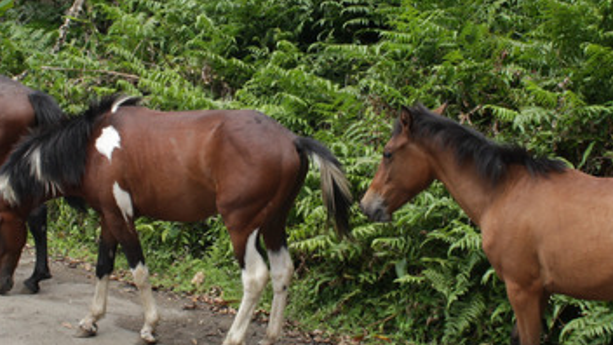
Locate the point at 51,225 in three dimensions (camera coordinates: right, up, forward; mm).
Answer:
(-2520, -531, 8588)

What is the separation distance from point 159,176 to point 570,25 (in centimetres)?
295

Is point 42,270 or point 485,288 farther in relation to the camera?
point 42,270

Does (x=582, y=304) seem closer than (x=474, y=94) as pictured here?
Yes

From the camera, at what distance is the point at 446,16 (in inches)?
275

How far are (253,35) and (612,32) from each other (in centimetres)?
354

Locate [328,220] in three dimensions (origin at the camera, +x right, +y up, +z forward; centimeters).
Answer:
(13, -31, 593)

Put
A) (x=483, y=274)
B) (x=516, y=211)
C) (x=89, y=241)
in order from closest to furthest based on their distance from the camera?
(x=516, y=211) → (x=483, y=274) → (x=89, y=241)

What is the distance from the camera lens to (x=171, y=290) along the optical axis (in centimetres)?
714

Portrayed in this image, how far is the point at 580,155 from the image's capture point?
6.16m

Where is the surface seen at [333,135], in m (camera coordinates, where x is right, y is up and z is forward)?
(0.19, 0.29, 6.88)

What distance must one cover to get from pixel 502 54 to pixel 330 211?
205 cm

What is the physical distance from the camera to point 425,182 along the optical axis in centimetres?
507

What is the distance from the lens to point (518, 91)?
640 centimetres

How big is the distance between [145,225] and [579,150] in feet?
11.6

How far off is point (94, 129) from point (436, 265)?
7.97 feet

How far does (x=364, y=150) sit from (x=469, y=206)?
173cm

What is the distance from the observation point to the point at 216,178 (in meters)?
5.57

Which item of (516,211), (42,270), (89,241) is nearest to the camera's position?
(516,211)

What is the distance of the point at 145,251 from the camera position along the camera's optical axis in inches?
304

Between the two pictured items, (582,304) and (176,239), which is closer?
(582,304)

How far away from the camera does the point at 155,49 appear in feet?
29.3

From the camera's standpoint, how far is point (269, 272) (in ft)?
18.8
